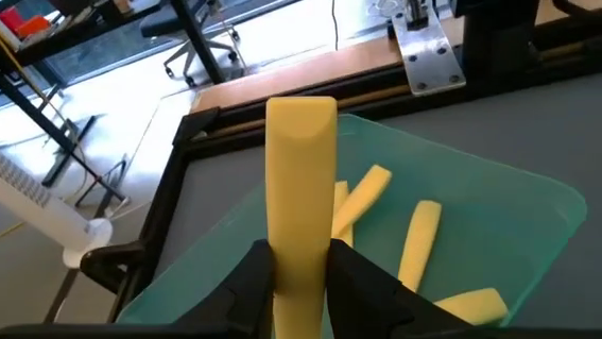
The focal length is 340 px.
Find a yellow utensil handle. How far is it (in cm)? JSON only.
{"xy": [301, 181], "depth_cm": 8.9}
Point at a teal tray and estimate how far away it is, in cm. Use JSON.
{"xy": [517, 202], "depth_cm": 20.9}
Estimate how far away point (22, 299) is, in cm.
169.7
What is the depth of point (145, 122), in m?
2.412
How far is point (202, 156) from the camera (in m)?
0.435
